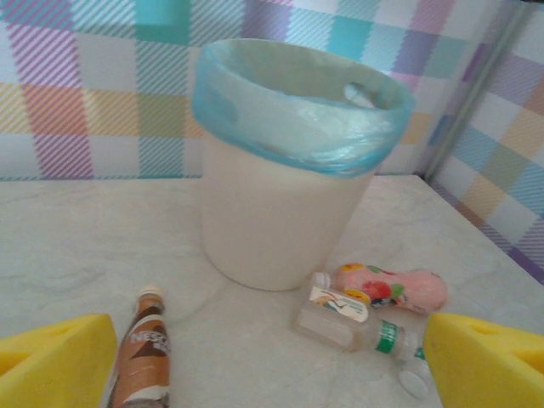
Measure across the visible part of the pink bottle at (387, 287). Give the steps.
True size ≈ 19.9 cm
Edges: (316, 281), (447, 293)
Size in pixels = √((447 − 316)² + (293 − 281)²) = 132 px
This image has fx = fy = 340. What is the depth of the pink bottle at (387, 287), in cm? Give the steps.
Depth = focal length × true size ÷ size in pixels = 340 × 19.9 ÷ 132 = 51.3 cm
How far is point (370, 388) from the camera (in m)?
0.413
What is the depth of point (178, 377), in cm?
37.8
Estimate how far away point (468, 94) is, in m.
0.822
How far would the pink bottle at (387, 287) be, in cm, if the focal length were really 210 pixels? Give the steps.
Depth = focal length × true size ÷ size in pixels = 210 × 19.9 ÷ 132 = 31.7 cm
